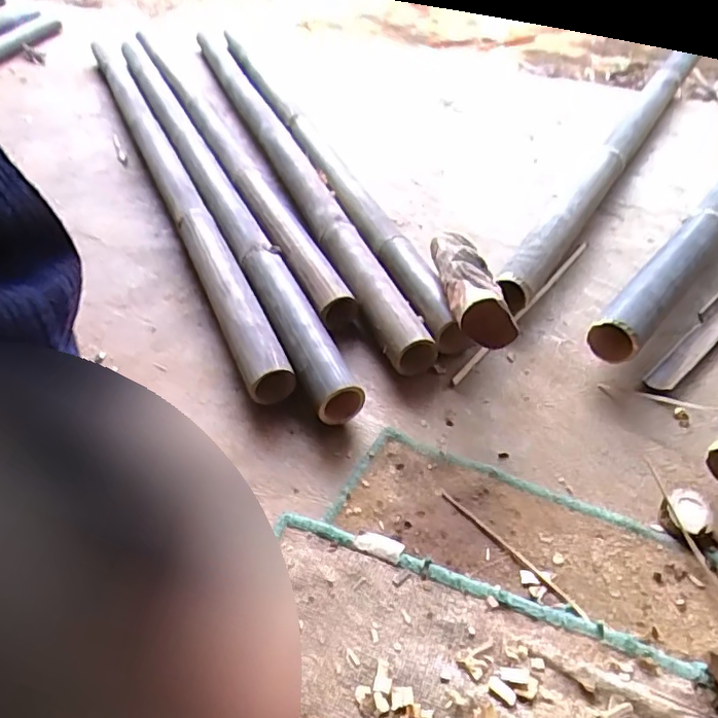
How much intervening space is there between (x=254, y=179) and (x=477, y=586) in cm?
76.1

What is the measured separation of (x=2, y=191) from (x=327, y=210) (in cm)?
77.9

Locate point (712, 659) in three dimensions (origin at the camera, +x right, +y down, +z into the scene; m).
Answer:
(0.280, 0.238, 0.455)

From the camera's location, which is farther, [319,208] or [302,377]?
[319,208]

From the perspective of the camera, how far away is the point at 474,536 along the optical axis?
0.577 meters

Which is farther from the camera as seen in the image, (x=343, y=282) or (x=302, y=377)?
(x=343, y=282)

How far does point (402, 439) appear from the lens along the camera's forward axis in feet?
2.193

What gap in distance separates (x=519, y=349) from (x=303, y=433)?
30.6cm

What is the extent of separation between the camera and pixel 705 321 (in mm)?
756

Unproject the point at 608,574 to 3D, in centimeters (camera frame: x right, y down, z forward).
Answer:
(23.6, 20.4, 54.4)

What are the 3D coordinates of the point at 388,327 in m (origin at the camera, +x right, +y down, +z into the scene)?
(0.037, -0.039, 0.722)

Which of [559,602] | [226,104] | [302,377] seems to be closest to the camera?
[559,602]

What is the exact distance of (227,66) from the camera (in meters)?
1.485

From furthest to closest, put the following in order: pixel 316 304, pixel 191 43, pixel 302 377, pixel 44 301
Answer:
pixel 191 43 → pixel 316 304 → pixel 302 377 → pixel 44 301

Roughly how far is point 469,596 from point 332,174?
0.733 metres

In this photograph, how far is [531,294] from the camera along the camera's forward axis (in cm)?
77.2

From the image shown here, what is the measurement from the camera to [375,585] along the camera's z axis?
0.549m

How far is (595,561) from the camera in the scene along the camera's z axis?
1.815 ft

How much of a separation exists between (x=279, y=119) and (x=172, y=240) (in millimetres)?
398

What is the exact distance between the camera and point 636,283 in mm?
725

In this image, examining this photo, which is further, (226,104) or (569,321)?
(226,104)

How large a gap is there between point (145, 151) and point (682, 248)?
998 mm

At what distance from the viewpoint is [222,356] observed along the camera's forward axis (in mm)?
776
